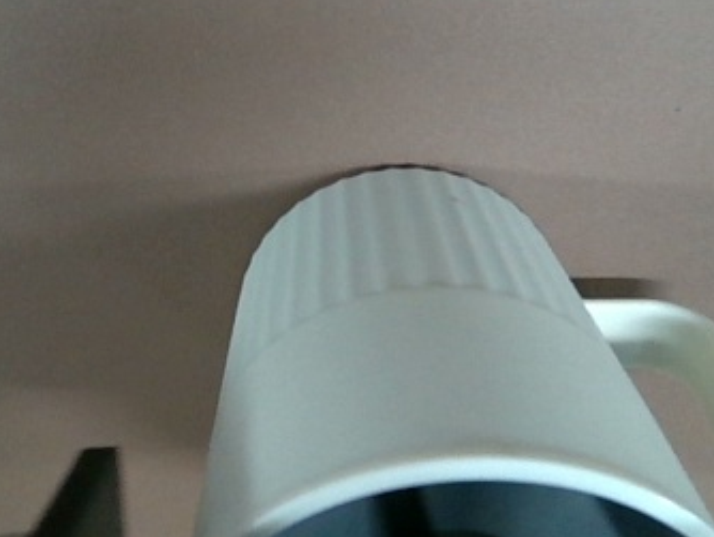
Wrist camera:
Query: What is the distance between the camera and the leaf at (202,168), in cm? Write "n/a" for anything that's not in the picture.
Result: n/a
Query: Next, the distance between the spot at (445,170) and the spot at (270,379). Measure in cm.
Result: 7.4 centimetres
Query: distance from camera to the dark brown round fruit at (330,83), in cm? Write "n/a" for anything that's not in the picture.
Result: n/a
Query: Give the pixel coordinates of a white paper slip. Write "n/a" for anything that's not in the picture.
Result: n/a
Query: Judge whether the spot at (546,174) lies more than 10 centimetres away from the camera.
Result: yes
